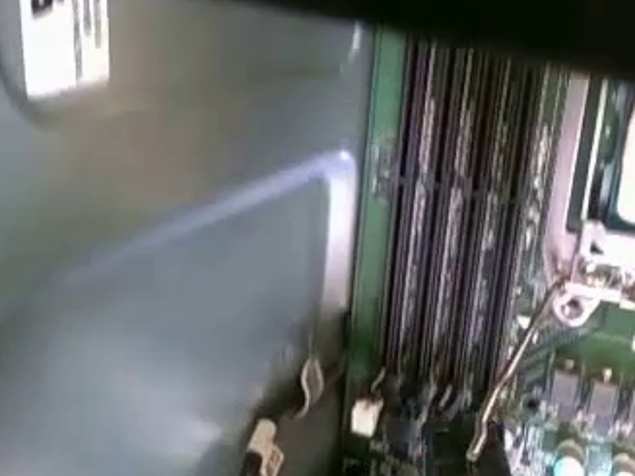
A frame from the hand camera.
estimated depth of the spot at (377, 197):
0.215 m
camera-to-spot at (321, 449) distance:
0.234 m
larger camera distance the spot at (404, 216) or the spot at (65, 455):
the spot at (404, 216)
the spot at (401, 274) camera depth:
0.217 m
